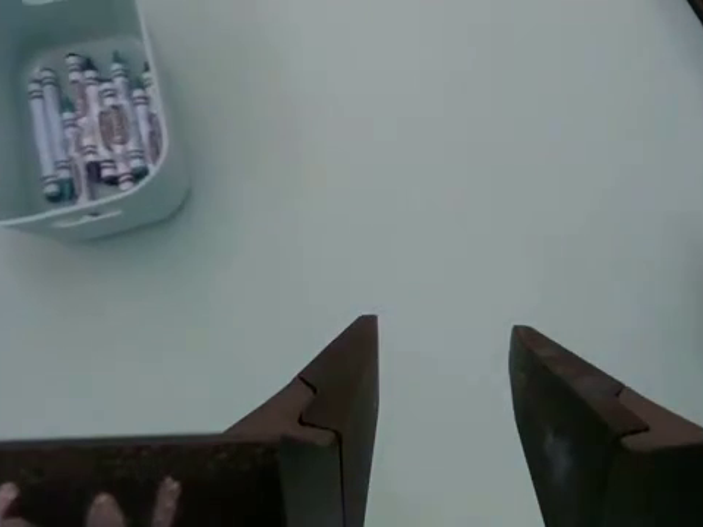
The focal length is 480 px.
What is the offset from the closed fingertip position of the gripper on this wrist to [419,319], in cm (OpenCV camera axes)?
(1.7, 1.4, 17.0)

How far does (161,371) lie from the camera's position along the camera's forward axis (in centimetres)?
27.6

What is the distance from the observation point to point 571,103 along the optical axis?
0.31 metres

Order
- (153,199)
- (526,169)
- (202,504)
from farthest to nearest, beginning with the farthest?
(526,169)
(153,199)
(202,504)

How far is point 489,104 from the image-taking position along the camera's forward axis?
312 millimetres

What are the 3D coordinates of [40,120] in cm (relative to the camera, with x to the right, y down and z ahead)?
(-18.9, -8.7, 31.3)

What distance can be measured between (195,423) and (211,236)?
0.11 meters

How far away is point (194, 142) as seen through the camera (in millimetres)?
315

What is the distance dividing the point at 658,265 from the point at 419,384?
16.8 cm

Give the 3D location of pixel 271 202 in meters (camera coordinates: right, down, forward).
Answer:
(-0.048, -0.038, 0.301)

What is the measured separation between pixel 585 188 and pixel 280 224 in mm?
196

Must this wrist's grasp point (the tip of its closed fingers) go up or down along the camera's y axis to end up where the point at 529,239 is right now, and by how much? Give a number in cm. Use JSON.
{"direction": "up", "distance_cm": 3.4}

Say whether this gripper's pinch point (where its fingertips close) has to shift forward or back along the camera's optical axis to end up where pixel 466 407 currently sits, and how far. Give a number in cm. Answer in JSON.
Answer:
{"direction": "forward", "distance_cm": 15.5}

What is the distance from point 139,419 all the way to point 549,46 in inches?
13.85

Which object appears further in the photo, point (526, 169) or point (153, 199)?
point (526, 169)

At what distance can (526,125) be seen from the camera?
12.06 inches

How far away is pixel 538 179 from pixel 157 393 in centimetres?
26.0

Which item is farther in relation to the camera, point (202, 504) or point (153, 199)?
point (153, 199)

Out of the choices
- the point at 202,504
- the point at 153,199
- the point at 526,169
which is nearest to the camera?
the point at 202,504

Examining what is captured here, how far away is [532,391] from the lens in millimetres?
84

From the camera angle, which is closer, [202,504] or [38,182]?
[202,504]

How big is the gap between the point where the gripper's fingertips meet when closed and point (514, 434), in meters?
0.18

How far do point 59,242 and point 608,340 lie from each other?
33.2 cm

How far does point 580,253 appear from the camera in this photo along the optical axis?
282 mm

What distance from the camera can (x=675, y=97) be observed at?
30.7cm

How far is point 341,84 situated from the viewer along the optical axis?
0.32 meters

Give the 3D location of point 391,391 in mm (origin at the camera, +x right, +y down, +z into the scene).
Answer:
(23, 72, 267)
